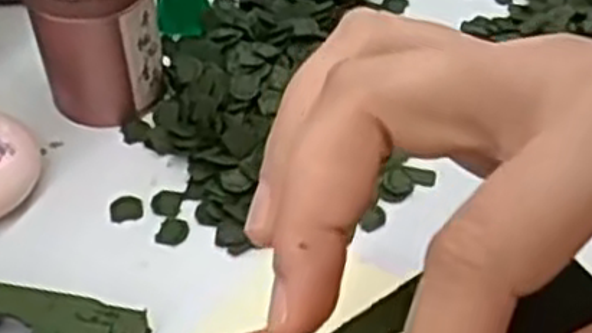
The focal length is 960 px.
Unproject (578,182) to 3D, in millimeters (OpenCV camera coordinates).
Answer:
(48, 3, 160)

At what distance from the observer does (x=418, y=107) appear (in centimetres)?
17.6

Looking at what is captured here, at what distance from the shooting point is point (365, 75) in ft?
0.581

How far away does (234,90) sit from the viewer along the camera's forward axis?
37.6 cm

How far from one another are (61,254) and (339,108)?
0.195 meters

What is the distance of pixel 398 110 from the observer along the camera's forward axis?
17.5cm

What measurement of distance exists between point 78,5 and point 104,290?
9.9 cm

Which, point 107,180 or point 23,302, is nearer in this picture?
point 23,302

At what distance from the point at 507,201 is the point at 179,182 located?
0.214 metres

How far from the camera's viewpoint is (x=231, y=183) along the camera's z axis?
351 mm

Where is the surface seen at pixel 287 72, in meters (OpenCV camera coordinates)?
(-0.003, -0.037, 0.382)

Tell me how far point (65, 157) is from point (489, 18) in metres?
0.189

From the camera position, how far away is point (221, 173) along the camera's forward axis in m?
0.354

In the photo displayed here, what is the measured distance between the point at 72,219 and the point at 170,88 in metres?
0.067

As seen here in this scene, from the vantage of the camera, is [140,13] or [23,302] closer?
[23,302]

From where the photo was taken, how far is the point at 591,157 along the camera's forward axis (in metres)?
0.160

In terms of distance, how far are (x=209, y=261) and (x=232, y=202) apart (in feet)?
0.078

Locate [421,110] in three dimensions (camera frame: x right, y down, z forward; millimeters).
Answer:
(23, -10, 176)

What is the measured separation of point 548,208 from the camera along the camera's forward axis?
6.25 inches

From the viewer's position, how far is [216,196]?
34.9 cm
